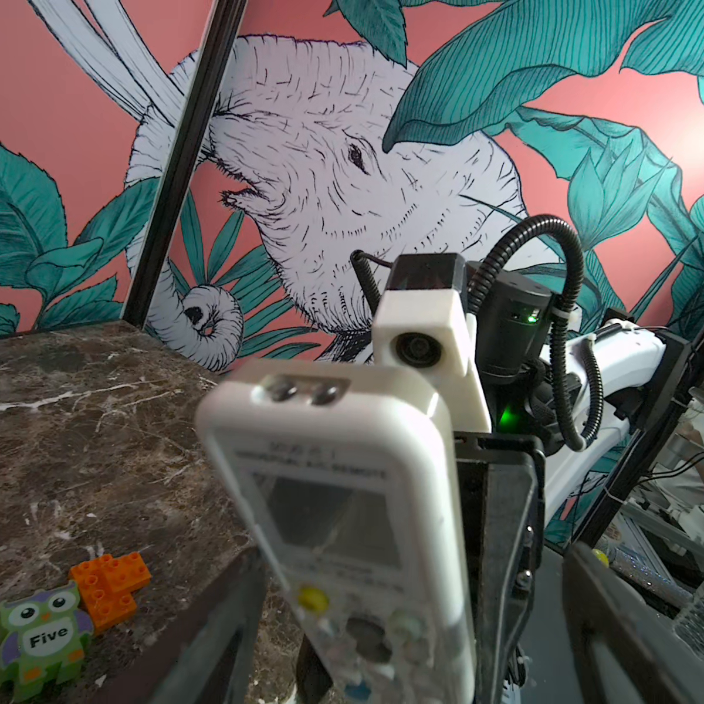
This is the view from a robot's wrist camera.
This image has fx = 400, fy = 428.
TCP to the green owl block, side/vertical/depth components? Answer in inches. 11.0 inches to the left; 9.4 inches down; 4.7 inches forward
